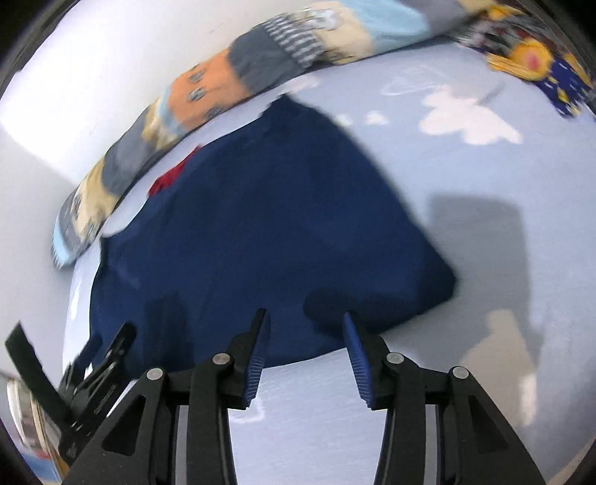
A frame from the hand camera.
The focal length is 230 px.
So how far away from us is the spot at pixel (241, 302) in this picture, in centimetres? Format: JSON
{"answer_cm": 18.2}
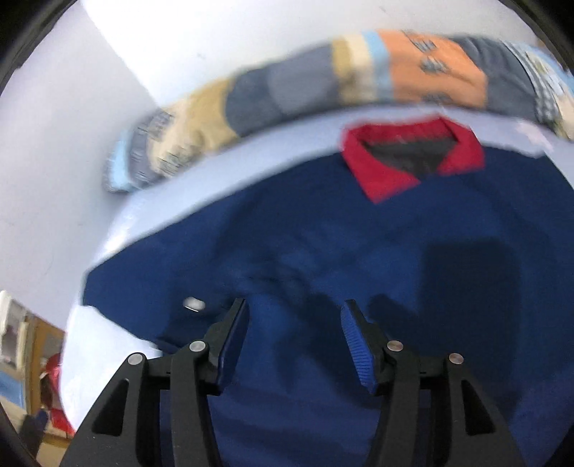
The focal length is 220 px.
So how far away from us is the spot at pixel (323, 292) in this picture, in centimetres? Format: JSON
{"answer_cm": 16.3}
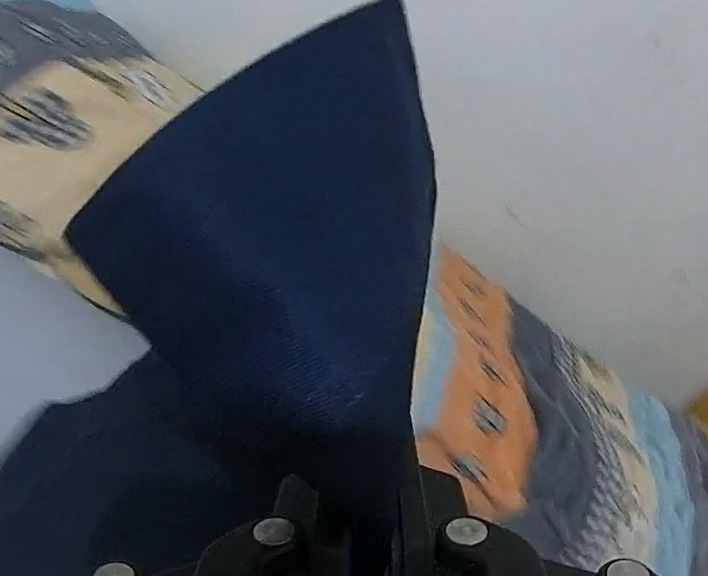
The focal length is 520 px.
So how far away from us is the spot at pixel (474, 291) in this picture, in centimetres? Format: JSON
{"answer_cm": 85.2}
